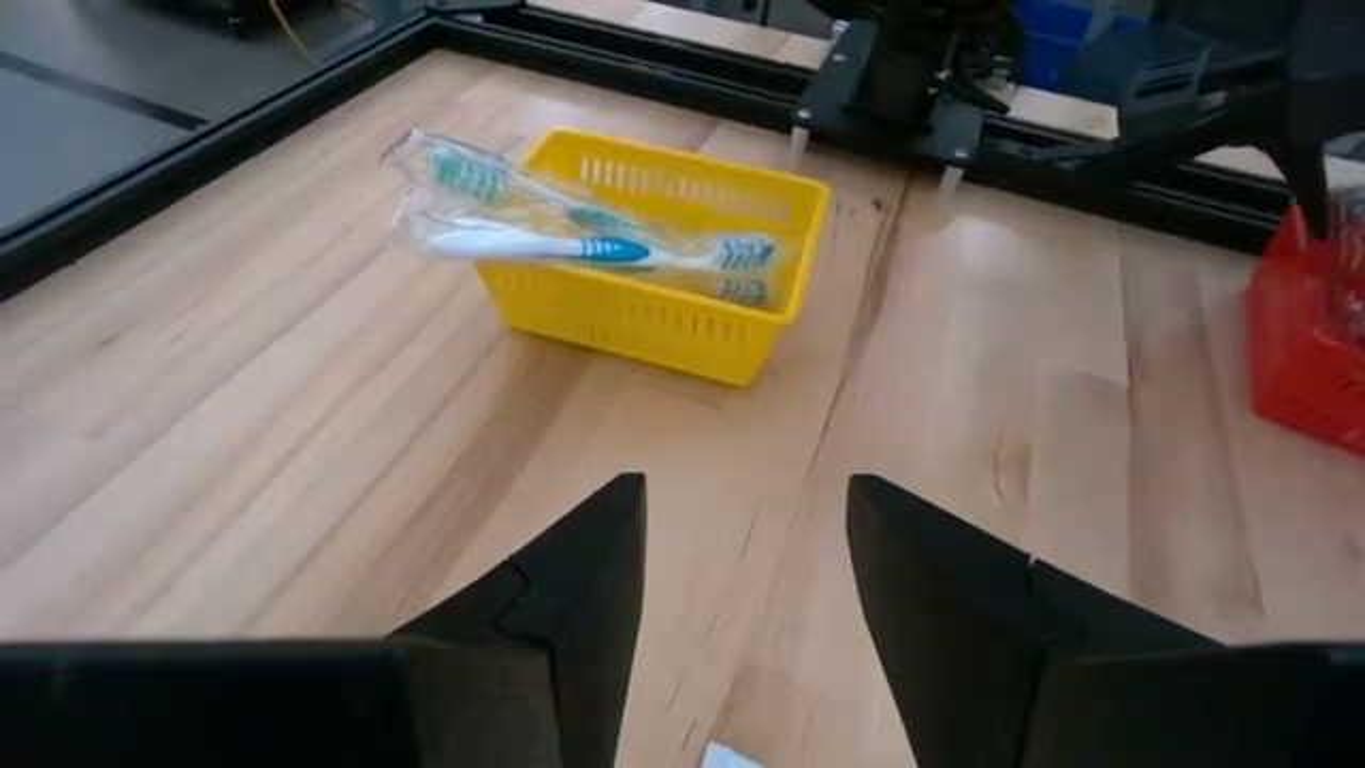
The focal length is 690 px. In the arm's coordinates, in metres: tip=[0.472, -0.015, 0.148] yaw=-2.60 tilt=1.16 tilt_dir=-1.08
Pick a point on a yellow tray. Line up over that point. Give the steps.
Yellow tray: pixel (604, 310)
Where the gripper would land: below the picture
Offset right in the picture ≈ -0.036 m
Offset up in the picture ≈ 0.180 m
Picture right, in the arm's axes = (cos(yaw), sin(yaw)) = (cos(-2.60), sin(-2.60)) = (-0.857, -0.516)
Picture up, in the arm's axes = (-sin(yaw), cos(yaw)) = (0.516, -0.857)
Move = offset right × picture right + offset up × picture up = -0.036 × (-0.857, -0.516) + 0.180 × (0.516, -0.857) = (0.124, -0.136) m
Goal = tip + move = (0.472, -0.015) + (0.124, -0.136) = (0.596, -0.151) m
Distance to move = √(0.124² + (-0.136)²) = 0.184 m
Lined up already (within 0.02 m)? 0.184 ≥ 0.02, so no
